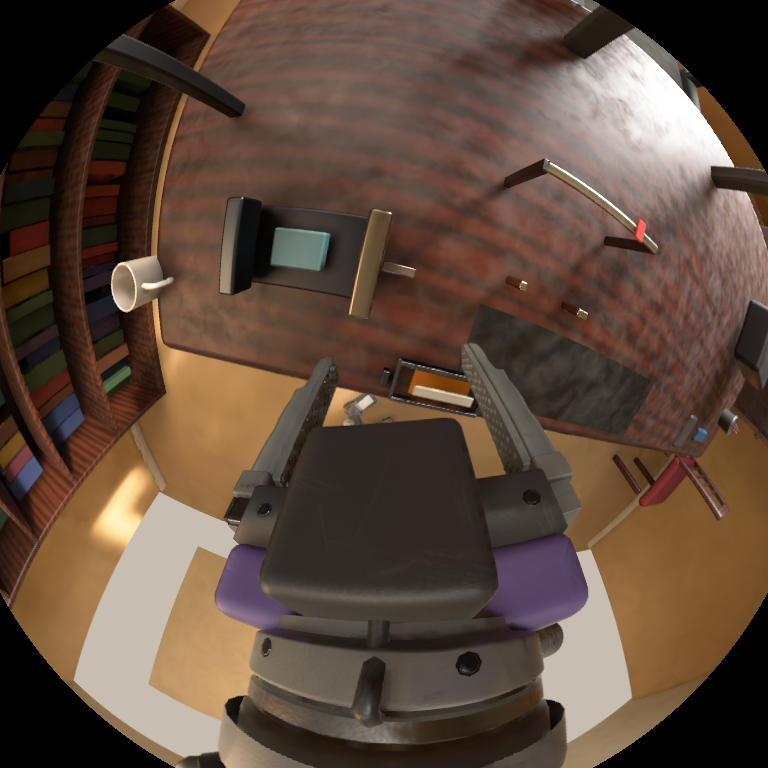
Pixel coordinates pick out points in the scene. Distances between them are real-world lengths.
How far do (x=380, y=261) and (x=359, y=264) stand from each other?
23mm

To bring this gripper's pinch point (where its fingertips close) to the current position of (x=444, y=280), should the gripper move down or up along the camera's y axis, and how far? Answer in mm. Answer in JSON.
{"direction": "up", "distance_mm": 130}

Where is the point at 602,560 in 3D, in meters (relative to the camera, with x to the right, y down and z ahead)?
(3.054, 2.467, 2.168)

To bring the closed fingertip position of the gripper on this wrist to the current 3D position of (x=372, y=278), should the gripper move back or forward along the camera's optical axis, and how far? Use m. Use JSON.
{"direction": "forward", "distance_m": 0.108}

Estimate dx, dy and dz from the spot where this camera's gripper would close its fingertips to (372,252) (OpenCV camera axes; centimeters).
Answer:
(-2.2, -12.8, 9.3)

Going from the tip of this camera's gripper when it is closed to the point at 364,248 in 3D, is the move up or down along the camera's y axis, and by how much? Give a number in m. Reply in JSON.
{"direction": "up", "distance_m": 0.132}

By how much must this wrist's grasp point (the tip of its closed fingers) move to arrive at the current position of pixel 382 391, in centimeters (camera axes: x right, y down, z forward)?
(-1.2, 2.7, 27.1)

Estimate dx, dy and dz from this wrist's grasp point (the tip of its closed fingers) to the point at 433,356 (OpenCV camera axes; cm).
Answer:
(6.7, -2.8, 23.4)

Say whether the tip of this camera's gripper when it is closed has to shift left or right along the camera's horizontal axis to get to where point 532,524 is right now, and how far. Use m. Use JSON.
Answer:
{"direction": "right", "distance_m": 0.023}

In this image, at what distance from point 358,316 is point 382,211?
124mm

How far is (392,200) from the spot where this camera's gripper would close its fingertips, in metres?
0.258

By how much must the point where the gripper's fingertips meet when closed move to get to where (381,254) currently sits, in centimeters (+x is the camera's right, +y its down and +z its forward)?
(-1.2, -12.6, 9.5)

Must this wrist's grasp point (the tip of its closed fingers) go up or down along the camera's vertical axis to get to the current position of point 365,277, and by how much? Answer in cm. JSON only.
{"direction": "up", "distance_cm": 10.4}

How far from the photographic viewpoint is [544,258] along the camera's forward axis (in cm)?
31.1

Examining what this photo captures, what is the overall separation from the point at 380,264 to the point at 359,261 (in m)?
0.023

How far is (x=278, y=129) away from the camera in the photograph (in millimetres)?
227

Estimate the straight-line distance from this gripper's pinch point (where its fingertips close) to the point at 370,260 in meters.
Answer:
0.157

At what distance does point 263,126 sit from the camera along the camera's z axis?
221 millimetres

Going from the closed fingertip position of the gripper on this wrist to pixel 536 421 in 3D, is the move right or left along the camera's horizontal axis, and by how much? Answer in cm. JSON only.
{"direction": "right", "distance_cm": 4.9}

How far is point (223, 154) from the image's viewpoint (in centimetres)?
23.8
